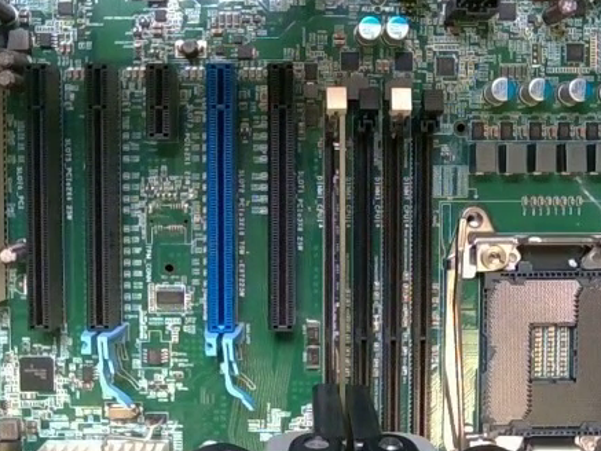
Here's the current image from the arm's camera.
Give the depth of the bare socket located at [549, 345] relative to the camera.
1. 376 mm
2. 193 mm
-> 2
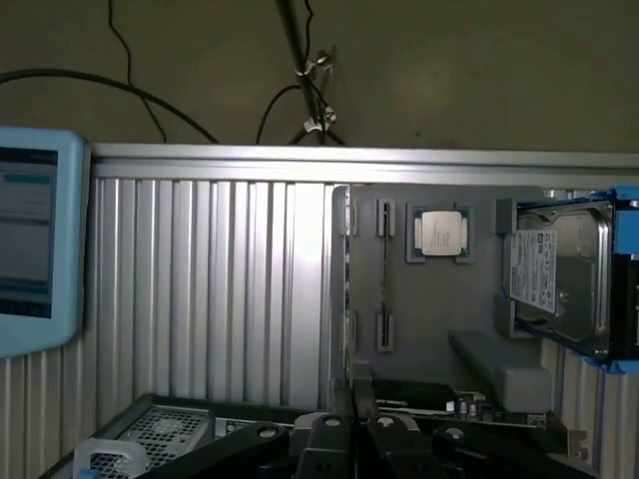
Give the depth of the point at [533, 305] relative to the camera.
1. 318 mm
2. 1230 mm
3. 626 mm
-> 1
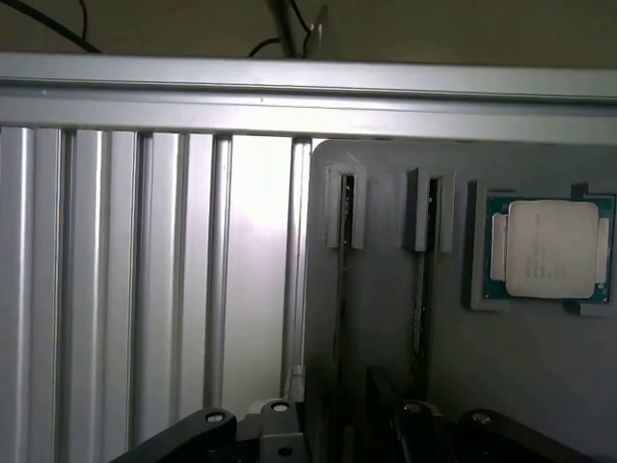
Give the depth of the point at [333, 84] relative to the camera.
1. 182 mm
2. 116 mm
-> 1
